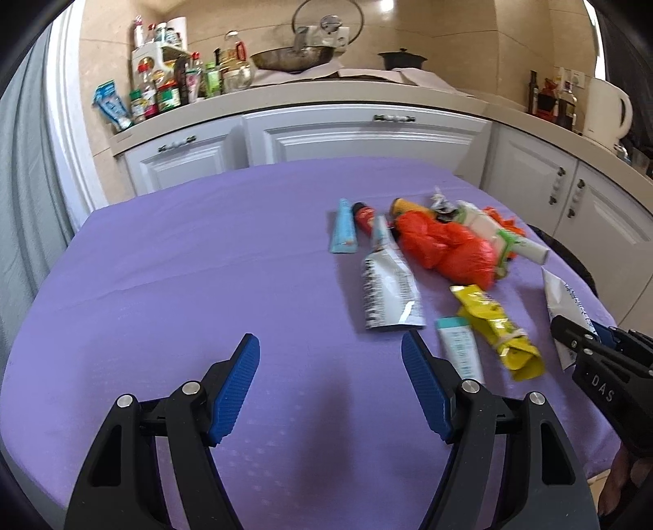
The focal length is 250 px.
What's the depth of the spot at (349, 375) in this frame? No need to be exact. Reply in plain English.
Judging by eye, the spot at (349, 375) is 140 mm from the camera.

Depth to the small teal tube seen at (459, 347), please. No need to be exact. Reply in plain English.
Along the camera's viewing axis, the small teal tube seen at (459, 347) is 140 mm out.

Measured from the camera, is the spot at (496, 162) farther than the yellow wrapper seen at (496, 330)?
Yep

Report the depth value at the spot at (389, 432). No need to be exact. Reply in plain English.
The camera sees the spot at (389, 432) at a depth of 112 mm.

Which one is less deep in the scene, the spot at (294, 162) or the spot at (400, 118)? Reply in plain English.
Of the spot at (294, 162) and the spot at (400, 118), the one in front from the camera's view is the spot at (294, 162).

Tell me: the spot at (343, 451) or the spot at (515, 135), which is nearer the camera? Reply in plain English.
Comparing the spot at (343, 451) with the spot at (515, 135), the nearer to the camera is the spot at (343, 451).

